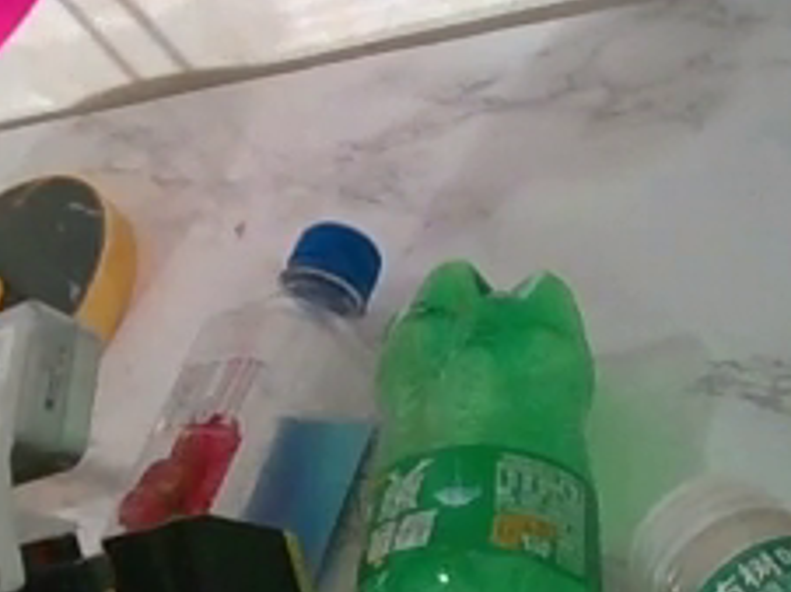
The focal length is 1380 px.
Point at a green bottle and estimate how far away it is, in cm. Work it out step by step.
Pixel: (477, 572)
Opposite edges: (362, 558), (596, 558)
Span in the image = 596 - 362 = 234 px
True span ≈ 5.8 cm
Distance from the camera = focal length * true span / span in the image = 1380 * 5.8 / 234 = 34.2 cm
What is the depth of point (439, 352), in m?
0.375
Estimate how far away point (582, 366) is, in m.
0.376
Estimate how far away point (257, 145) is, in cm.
59.5
